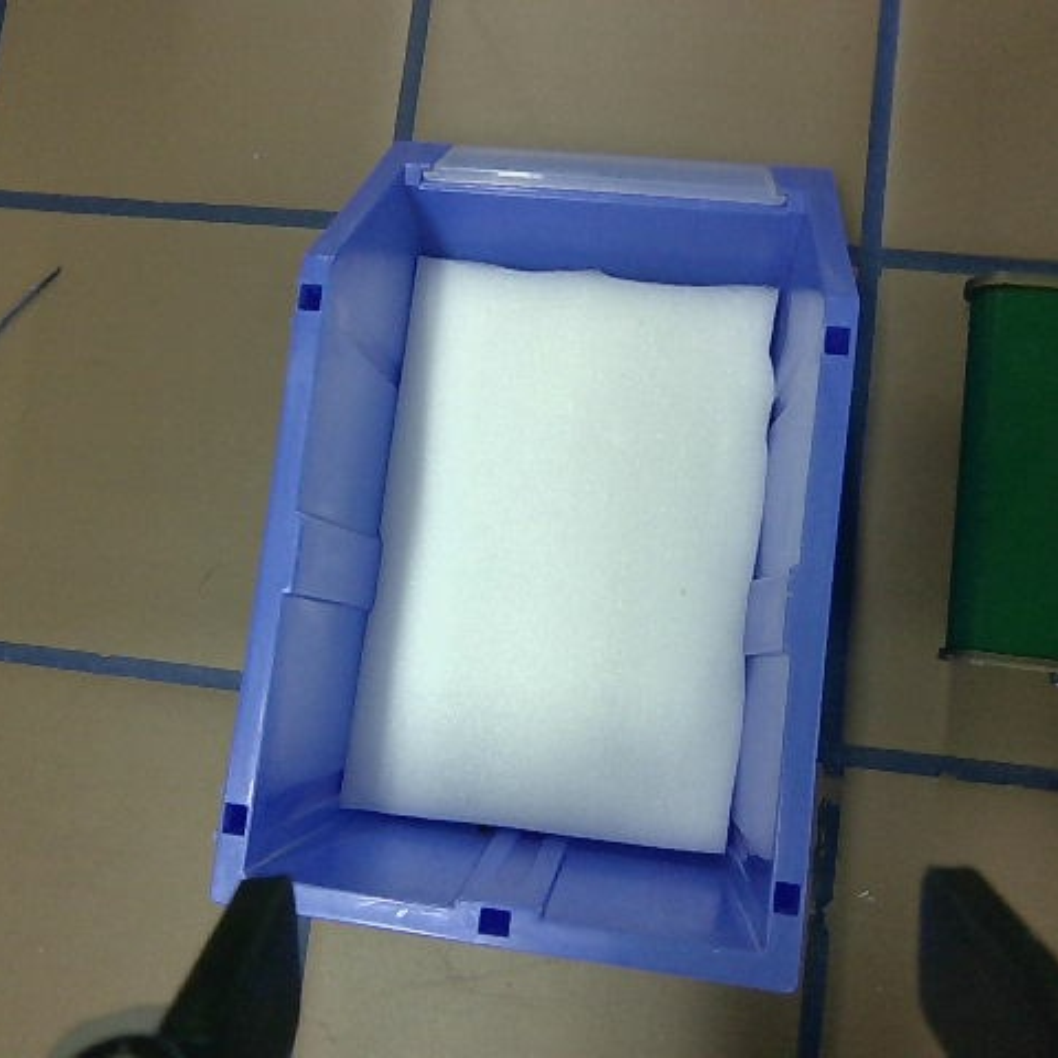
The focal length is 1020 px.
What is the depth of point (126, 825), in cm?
50.5
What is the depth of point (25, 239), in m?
0.549
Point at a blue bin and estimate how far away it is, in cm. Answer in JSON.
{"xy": [660, 221], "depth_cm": 45.4}
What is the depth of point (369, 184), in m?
0.442
